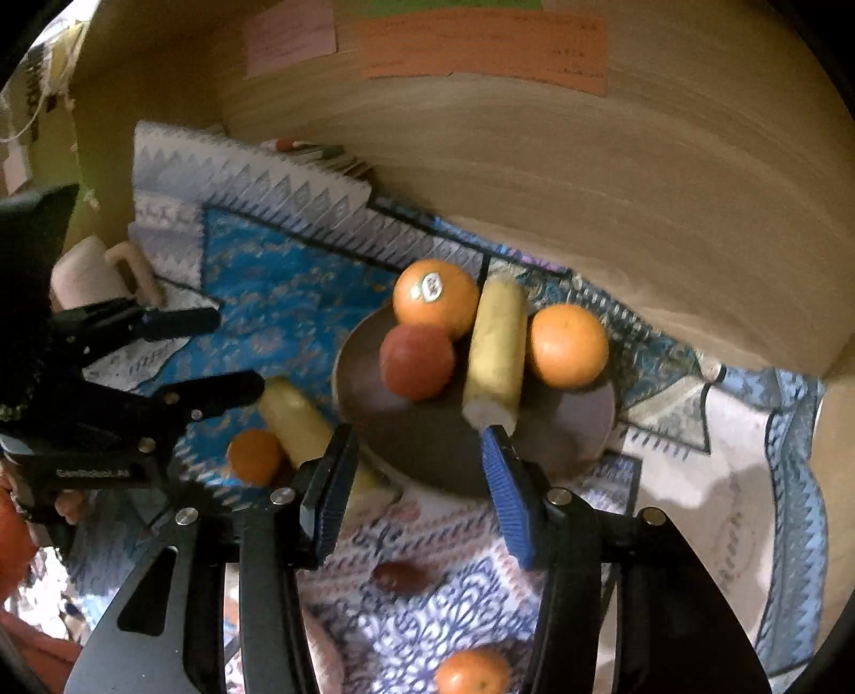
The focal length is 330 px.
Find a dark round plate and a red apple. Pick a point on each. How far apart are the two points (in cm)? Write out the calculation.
Dark round plate: pixel (428, 442), depth ≈ 19.3 cm
Red apple: pixel (417, 362), depth ≈ 19.4 cm
Gap in the image plane ≈ 4.8 cm
Depth gap = 19.4 - 19.3 = 0.1 cm
Straight-line distance = sqrt(gap in the image plane^2 + depth gap^2) = sqrt(4.8^2 + 0.1^2) = 4.8 cm
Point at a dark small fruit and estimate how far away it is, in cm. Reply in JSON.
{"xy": [398, 578], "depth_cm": 13.8}
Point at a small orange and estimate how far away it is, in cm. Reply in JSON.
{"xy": [254, 456], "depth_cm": 17.4}
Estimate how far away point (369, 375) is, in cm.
22.5
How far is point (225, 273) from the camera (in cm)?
28.4
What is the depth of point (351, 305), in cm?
29.5
